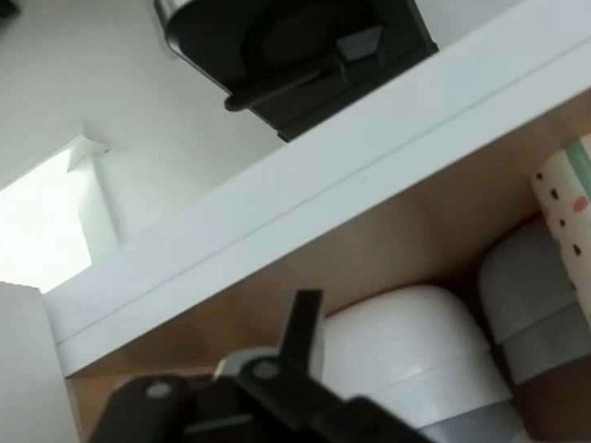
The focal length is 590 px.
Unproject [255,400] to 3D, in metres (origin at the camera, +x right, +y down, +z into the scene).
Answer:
(-0.007, 0.032, 0.107)

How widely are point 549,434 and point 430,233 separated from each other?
0.882ft

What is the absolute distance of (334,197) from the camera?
27.4 cm

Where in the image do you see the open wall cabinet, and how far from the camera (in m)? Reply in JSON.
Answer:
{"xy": [366, 159], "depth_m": 0.270}

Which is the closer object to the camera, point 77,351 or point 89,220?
point 77,351

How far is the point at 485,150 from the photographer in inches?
10.00

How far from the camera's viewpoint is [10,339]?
0.30 metres

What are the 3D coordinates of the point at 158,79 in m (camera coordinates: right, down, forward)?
(-0.176, -0.185, 0.815)

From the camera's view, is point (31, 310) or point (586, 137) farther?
point (31, 310)

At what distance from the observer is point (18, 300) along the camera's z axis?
0.32 metres

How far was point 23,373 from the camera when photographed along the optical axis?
0.970 feet

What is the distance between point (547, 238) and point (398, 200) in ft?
0.54

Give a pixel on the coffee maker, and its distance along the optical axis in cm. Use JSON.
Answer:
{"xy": [325, 34], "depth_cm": 48.0}

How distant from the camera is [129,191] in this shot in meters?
0.81

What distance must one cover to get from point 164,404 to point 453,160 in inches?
7.20

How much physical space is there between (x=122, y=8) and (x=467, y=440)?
29.12 inches

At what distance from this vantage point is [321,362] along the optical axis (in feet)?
0.50

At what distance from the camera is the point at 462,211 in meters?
0.32

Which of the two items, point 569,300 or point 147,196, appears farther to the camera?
point 147,196
